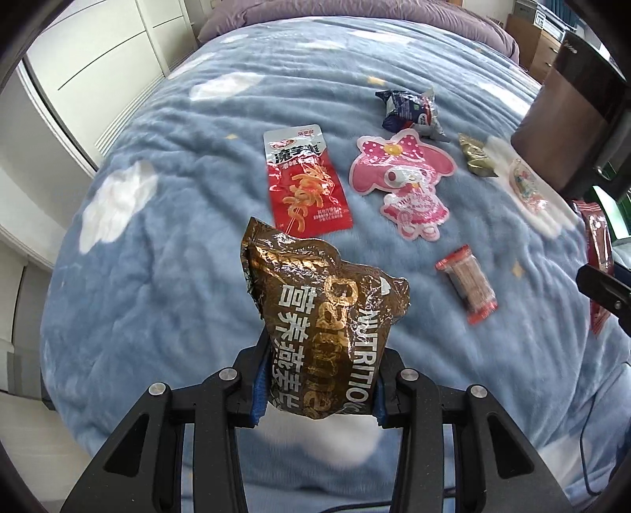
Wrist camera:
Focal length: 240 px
3D dist pixel [371, 283] to pixel [501, 176] (meters):
0.25
3D dist pixel [392, 431] to pixel [287, 443] (meters):
0.07
3D dist pixel [159, 318] to pixel [145, 135] (meters):
0.33
camera-to-pixel [501, 176] distance (meters):
0.20
pixel [145, 135] camera range (meters):
0.29
